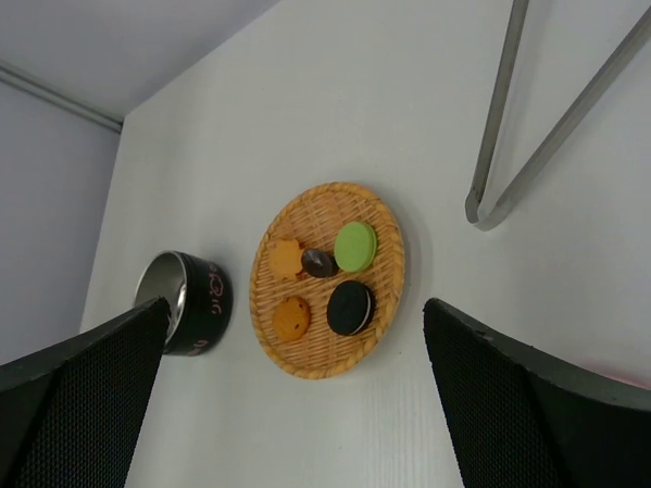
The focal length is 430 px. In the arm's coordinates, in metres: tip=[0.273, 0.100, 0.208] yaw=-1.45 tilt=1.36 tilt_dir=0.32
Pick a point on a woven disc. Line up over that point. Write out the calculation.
Woven disc: at (311, 220)
Going straight down, the gripper lands at: (495, 363)
Error right in the image ~ -0.144 m
Error up in the image ~ 0.147 m
Image right, in the arm's axes = (cos(yaw), sin(yaw)) = (cos(-1.45), sin(-1.45)) = (0.121, -0.993)
Image up, in the arm's axes = (-sin(yaw), cos(yaw)) = (0.993, 0.121)
Move = error right * image right + error up * image up = -0.144 * (0.121, -0.993) + 0.147 * (0.993, 0.121) = (0.129, 0.161) m
Goal = tip + move = (0.273, 0.100) + (0.129, 0.161) = (0.402, 0.261) m
Distance to move = sqrt(0.129**2 + 0.161**2) = 0.206 m
Lined up before moving (within 0.02 m)? 0.206 >= 0.02, so no
